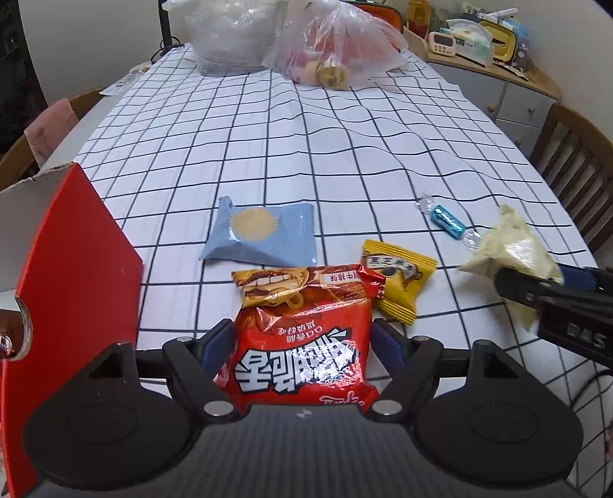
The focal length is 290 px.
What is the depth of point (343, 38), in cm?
34.4
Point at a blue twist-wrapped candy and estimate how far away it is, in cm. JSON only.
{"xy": [446, 220], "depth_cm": 22.7}
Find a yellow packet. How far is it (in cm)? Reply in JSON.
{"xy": [399, 283], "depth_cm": 17.4}
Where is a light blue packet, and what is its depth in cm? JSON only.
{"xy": [260, 237], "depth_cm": 20.9}
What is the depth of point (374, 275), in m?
0.15
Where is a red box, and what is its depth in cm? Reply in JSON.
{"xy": [76, 268], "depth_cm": 12.0}
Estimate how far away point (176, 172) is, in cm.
28.5
